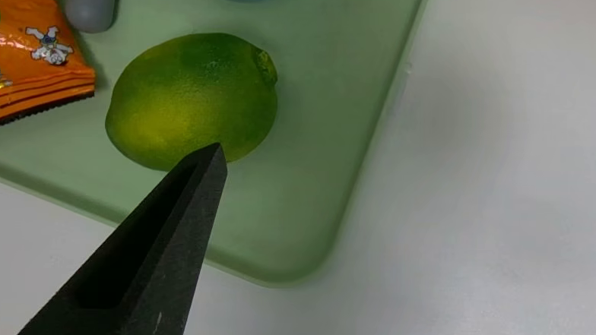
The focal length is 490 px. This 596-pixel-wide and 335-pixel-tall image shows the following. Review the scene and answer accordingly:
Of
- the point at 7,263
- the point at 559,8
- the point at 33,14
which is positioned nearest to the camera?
the point at 559,8

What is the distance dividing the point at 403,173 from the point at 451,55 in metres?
0.07

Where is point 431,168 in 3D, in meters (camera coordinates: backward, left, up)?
(-0.266, -0.074, 0.000)

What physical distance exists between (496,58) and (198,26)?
172 millimetres

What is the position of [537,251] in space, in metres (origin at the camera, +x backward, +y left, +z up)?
(-0.250, -0.129, -0.045)

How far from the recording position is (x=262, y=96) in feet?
0.80

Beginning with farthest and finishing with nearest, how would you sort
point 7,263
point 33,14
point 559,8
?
point 7,263 → point 33,14 → point 559,8

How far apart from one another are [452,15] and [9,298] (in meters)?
0.31

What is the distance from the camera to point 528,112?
25.6cm

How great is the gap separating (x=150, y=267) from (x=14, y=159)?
0.907 feet

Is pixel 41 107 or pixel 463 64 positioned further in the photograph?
pixel 41 107

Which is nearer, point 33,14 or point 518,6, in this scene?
point 518,6

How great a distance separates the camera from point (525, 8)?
26.1cm

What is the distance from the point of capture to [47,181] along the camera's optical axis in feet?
1.03

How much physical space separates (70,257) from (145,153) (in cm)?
10.4

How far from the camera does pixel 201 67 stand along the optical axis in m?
0.23

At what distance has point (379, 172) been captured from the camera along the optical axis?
272 millimetres

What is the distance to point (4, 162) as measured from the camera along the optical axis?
1.052ft

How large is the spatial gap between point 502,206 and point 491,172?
0.02 meters

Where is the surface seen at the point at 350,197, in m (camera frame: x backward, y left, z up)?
(-0.273, -0.030, -0.017)

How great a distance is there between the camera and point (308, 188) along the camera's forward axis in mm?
279

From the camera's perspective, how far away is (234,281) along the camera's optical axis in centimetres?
28.5

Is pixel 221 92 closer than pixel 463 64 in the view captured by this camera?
Yes
